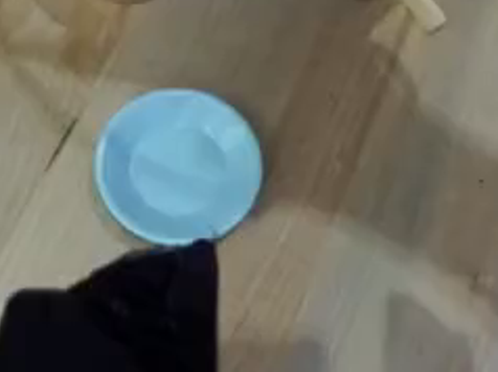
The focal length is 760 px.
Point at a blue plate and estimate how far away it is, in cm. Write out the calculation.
Location: (176, 151)
Opposite edges: (95, 167), (260, 167)
Apparent size = 260 − 95 = 165 px
Physical size ≈ 7.9 cm
Depth = focal length × physical size / apparent size = 760 × 7.9 / 165 = 36.4 cm
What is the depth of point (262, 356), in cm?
34.9
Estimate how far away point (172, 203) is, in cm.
36.4
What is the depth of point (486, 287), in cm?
37.1
